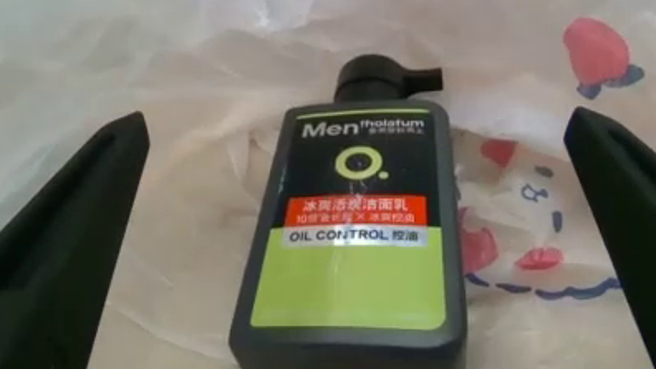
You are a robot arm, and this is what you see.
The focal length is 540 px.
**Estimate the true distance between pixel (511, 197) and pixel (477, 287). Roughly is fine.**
4 centimeters or so.

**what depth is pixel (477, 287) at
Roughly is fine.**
Its depth is about 17 centimeters.

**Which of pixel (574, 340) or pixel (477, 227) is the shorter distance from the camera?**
Closer: pixel (574, 340)

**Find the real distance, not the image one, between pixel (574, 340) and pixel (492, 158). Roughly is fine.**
Close to 7 centimeters.

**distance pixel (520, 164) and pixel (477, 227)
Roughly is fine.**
Close to 3 centimeters.

